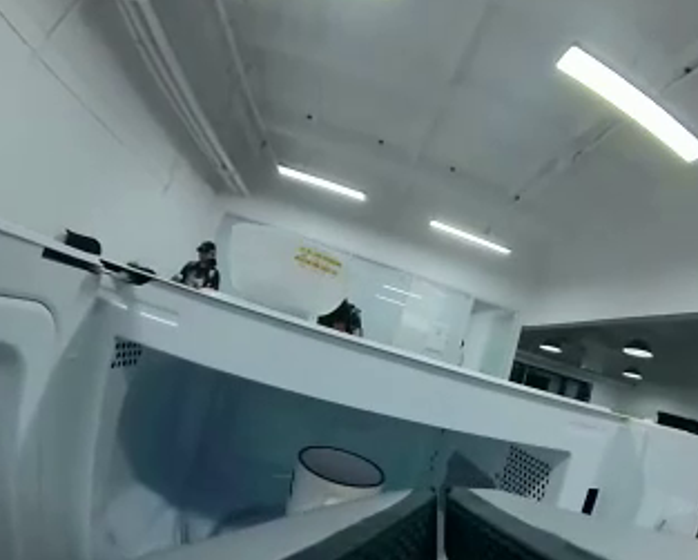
| the point at (415, 396) to the cup near (324, 491) straight line (meters) | 0.13 |
| the point at (364, 210) → the point at (498, 311) length (meters) | 2.82 |
| closer to viewer the cup near (324, 491) vs the point at (449, 442) | cup near (324, 491) |
| estimated 3D distance, the point at (326, 54) to the point at (449, 442) (meters) | 4.14 |
| the point at (364, 210) distance from viewpoint (meters) | 5.69 |
| measured depth of the point at (498, 311) (meters) | 5.25 |
| the point at (594, 103) distance to camera (meters) | 2.48 |
| the point at (665, 56) depth estimate (meters) | 1.64 |
